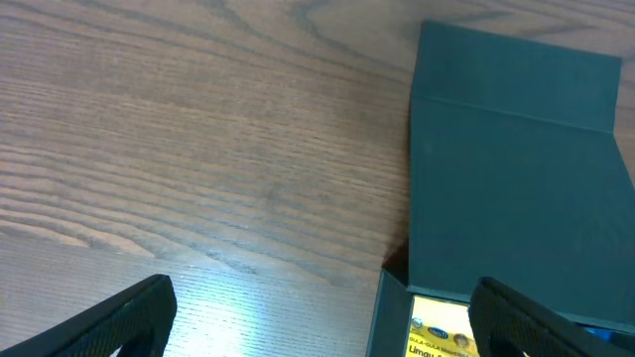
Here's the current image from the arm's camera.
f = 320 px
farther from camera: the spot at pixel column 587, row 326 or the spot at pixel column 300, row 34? the spot at pixel column 300, row 34
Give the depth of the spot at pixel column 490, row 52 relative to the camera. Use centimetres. about 31.6 centimeters
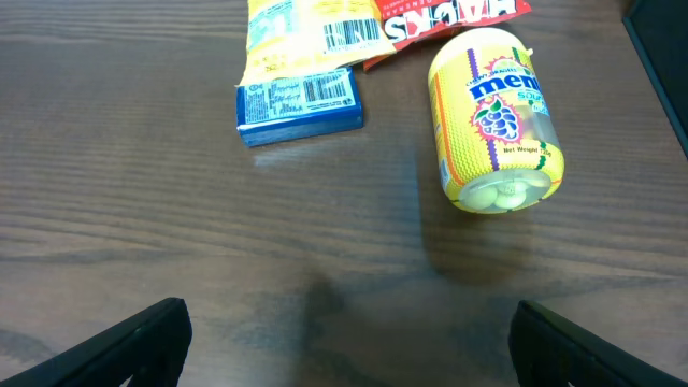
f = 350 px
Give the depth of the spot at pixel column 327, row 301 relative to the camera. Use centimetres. about 17.9 centimeters
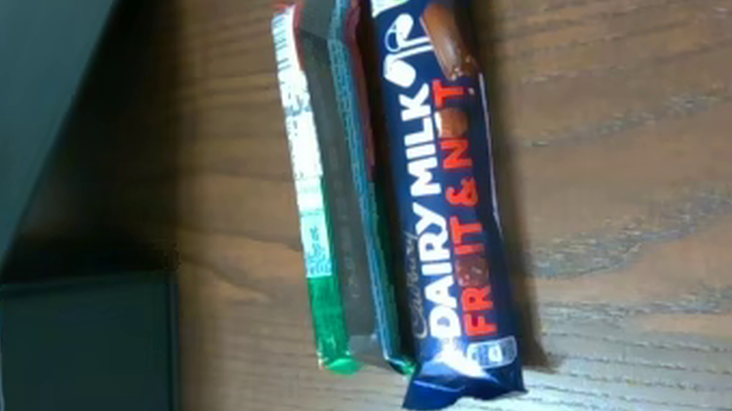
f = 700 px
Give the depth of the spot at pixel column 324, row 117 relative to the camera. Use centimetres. about 22.6 centimeters
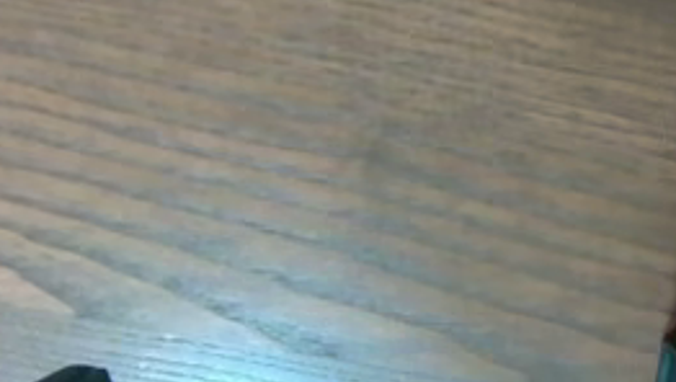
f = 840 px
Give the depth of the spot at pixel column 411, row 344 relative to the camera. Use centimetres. about 30.2 centimeters
